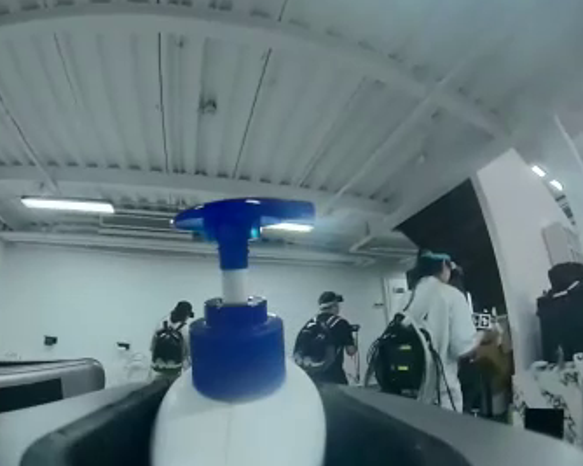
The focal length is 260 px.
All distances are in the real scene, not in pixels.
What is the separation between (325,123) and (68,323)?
4.150 m

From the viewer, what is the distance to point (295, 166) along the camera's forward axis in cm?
273.0

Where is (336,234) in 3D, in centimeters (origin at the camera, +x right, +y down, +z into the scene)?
(71.3, 2.5, 423.6)

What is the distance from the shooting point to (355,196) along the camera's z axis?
3.292 metres

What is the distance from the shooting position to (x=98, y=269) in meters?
3.247

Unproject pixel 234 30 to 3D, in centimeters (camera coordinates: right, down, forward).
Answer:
(-26.9, -111.2, 123.2)

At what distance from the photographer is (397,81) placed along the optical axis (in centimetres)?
161.0

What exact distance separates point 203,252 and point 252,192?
143.4 centimetres

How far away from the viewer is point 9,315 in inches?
95.99

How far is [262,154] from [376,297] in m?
3.511

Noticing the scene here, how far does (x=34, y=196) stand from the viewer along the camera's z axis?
85.38 inches

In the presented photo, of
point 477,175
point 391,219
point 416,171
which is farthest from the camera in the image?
point 391,219

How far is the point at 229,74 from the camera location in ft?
5.563

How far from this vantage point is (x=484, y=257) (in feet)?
9.551

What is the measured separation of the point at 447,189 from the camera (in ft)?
9.174

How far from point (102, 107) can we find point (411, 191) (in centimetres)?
324.0

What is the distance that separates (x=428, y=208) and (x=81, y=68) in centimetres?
385.3

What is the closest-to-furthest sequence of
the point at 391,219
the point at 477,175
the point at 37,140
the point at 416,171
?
the point at 37,140, the point at 477,175, the point at 416,171, the point at 391,219

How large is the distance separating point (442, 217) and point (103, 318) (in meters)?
4.774

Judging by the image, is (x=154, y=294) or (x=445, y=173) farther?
(x=154, y=294)

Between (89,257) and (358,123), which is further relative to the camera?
(89,257)

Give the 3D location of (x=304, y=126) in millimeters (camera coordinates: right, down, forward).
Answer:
(128, -924, 2237)
